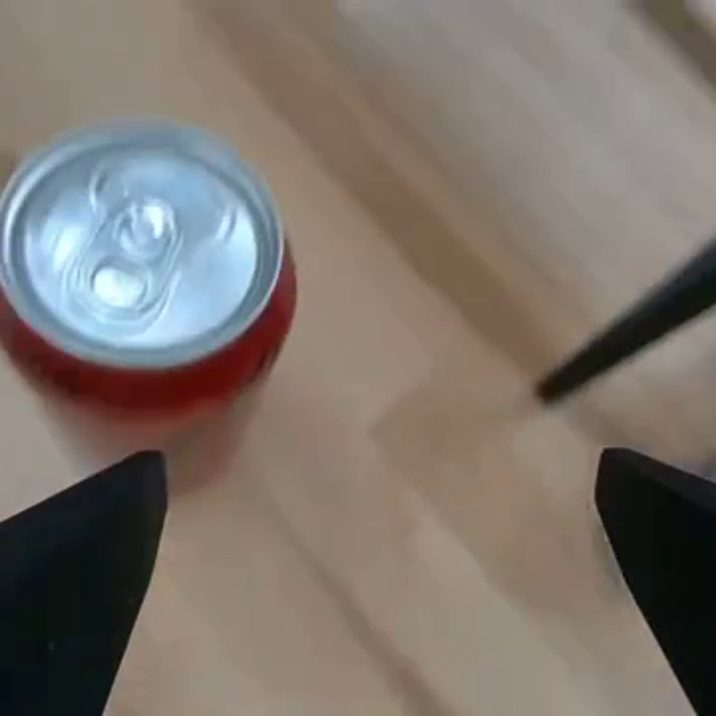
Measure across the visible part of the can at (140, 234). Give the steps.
True span: about 6.0 cm
Endpoints: (140, 122), (140, 408)
Span in pixels = 408 - 122 = 286 px
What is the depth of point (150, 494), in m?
0.098
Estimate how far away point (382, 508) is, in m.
0.242
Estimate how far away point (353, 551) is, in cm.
23.4
